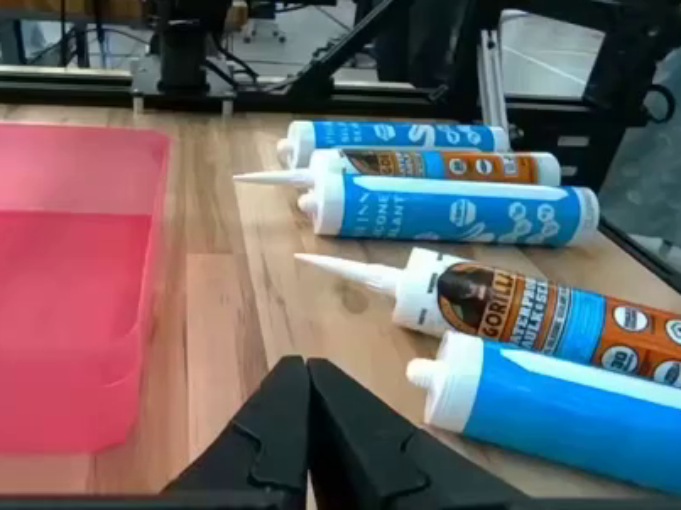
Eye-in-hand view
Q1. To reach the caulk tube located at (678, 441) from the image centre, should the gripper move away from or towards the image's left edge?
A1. away from

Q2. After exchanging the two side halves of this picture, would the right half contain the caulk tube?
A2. no

